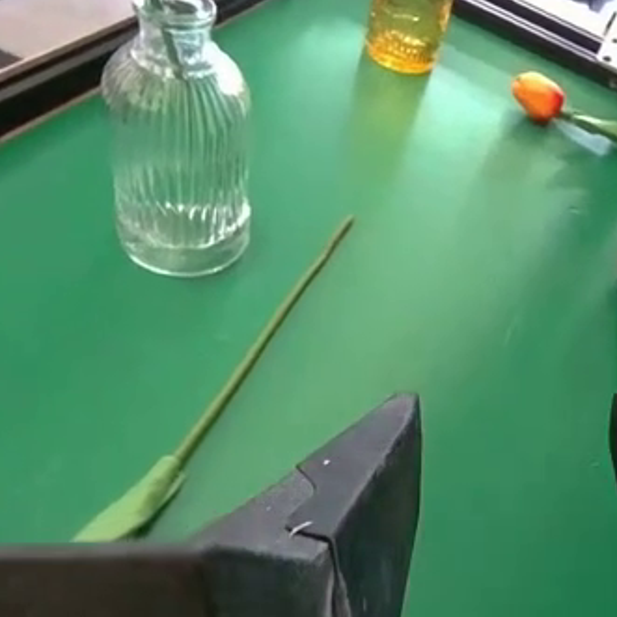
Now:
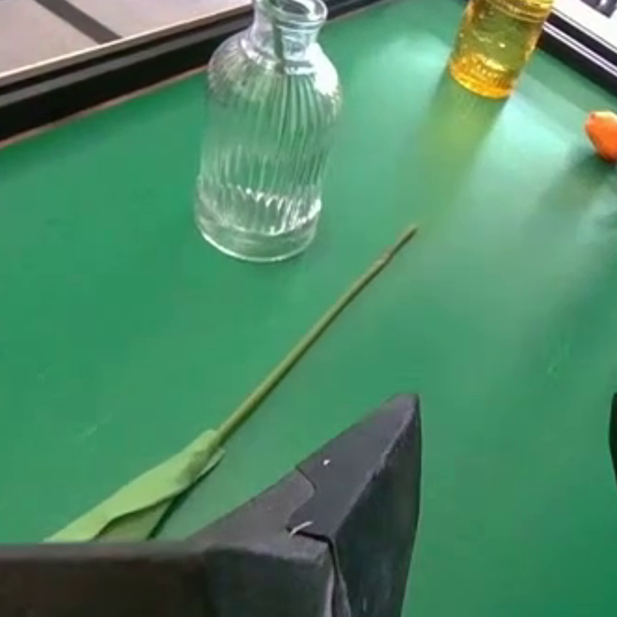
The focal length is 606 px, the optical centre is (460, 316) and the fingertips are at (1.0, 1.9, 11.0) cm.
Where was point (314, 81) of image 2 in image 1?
[215, 82]
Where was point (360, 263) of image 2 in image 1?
[301, 262]
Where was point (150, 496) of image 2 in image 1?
[116, 530]
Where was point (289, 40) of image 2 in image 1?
[183, 42]
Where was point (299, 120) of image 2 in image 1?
[206, 124]
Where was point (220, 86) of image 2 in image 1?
[117, 101]
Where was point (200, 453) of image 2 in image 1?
[160, 481]
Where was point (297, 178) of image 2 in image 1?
[216, 184]
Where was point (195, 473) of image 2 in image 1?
[156, 502]
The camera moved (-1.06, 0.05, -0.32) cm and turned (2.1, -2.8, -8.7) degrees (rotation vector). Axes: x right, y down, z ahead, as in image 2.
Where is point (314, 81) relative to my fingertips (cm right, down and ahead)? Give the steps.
In image 1: (215, 82)
Lens distortion: small
With the camera's turn undone = (215, 82) rotated by (-2.1, 2.8, 8.7) degrees = (287, 80)
Parallax in x = 287 - 314 = -27 px
Pixels from centre = 287 - 460 = -173 px
Depth = (focal length * move right - pixels from centre * move ahead) / parallax = (606 * (-1.06) - (-173) * (-0.32)) / (-27) = (-642.36 - 55.36) / (-27) = -697.72 / (-27) = 25.8 cm
Right of the camera = (x - centre x) * depth / focal length = (314 - 460) * 25.8 / 606 = -6.2 cm
Down from the camera = (y - centre y) * depth / focal length = (81 - 316) * 25.8 / 606 = -10.0 cm
Offset = (right, down, depth) - fingertips = (-6.2, -10.0, 25.8) - (1.0, 1.9, 11.0) = (-7.2, -11.9, 14.8) cm
Would the fingertips close on that exact spot? no
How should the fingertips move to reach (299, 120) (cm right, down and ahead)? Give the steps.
In image 1: (206, 124)
Lens distortion: small
With the camera's turn undone = (206, 124) rotated by (-2.1, 2.8, 8.7) degrees = (272, 118)
Parallax in x = 272 - 299 = -27 px
Pixels from centre = 272 - 460 = -188 px
Depth = (focal length * move right - pixels from centre * move ahead) / parallax = (606 * (-1.06) - (-188) * (-0.32)) / (-27) = (-642.36 - 60.16) / (-27) = -702.52 / (-27) = 26.0 cm
Right of the camera = (x - centre x) * depth / focal length = (299 - 460) * 26.0 / 606 = -6.9 cm
Down from the camera = (y - centre y) * depth / focal length = (120 - 316) * 26.0 / 606 = -8.4 cm
Offset = (right, down, depth) - fingertips = (-6.9, -8.4, 26.0) - (1.0, 1.9, 11.0) = (-7.9, -10.3, 15.0) cm
Would the fingertips close on that exact spot? no
